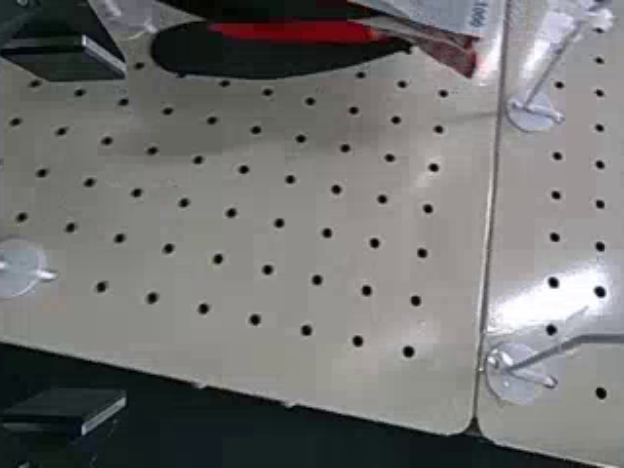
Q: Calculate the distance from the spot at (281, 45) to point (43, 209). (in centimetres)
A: 18.3 centimetres
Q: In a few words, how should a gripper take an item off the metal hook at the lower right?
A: Slide it gently off the hook's open end.
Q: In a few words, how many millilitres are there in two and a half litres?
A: 2,500 millilitres
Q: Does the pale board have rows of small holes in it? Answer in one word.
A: Yes
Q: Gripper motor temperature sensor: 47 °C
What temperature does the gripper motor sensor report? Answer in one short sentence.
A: The gripper motor sensor reports 47 °C.
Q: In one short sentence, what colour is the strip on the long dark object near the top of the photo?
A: The strip is red.
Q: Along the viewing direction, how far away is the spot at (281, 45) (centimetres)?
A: 29.4 centimetres
